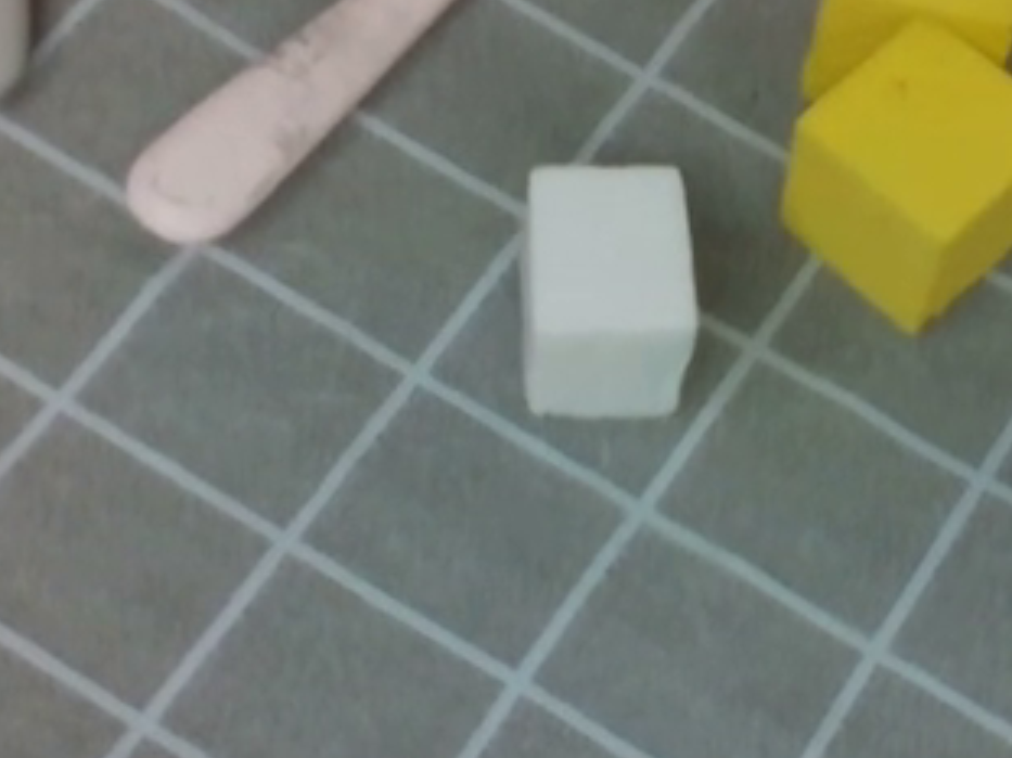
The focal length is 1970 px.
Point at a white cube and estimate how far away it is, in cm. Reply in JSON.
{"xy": [606, 284], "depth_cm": 33.2}
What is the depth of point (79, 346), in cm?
36.0
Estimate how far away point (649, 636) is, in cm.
34.7
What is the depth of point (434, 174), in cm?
38.1
